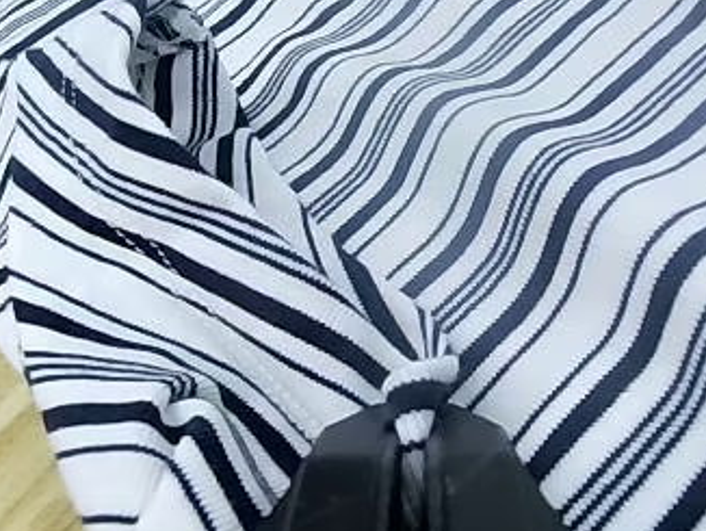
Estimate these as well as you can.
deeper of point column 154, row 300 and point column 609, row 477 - point column 154, row 300
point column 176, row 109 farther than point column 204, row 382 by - 4 cm
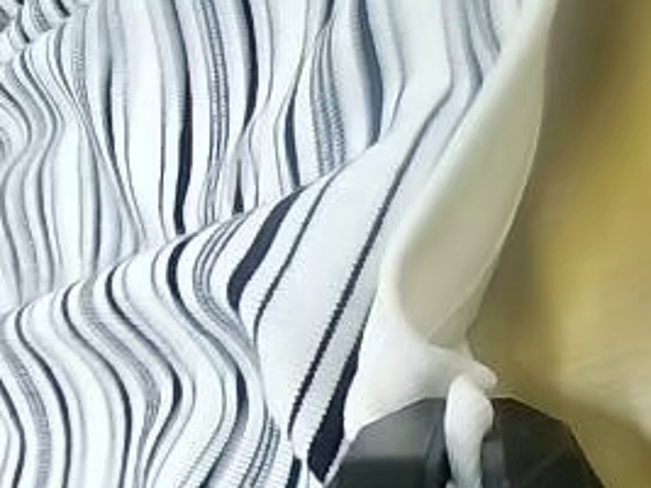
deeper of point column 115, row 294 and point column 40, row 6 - point column 40, row 6
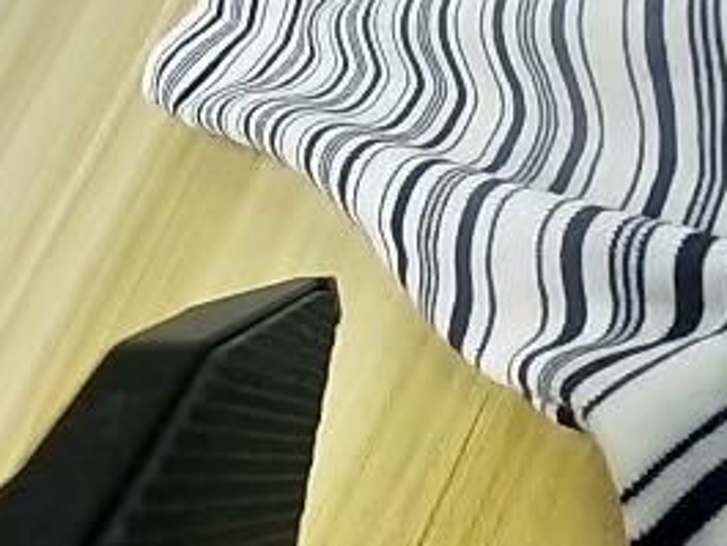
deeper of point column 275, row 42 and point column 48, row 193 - point column 48, row 193
